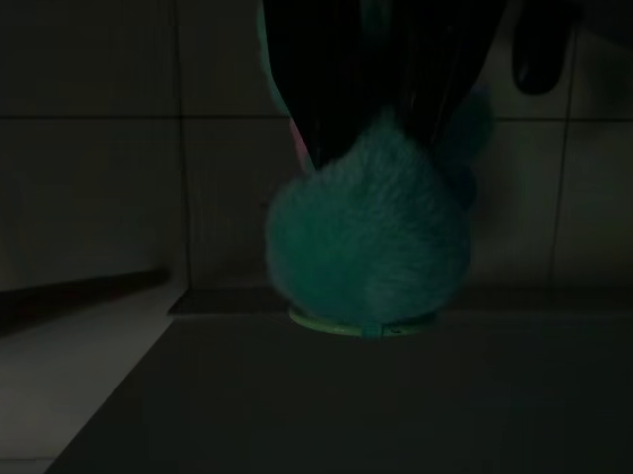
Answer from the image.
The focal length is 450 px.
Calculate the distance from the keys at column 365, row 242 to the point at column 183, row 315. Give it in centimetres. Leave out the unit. 64.4
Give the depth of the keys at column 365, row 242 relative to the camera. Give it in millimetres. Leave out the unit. 78
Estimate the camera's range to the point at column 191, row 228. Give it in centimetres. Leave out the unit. 71.7
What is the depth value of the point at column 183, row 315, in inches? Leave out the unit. 26.6
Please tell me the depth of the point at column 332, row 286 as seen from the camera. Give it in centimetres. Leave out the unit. 8.6
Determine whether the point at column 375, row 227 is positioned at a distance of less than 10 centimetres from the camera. yes
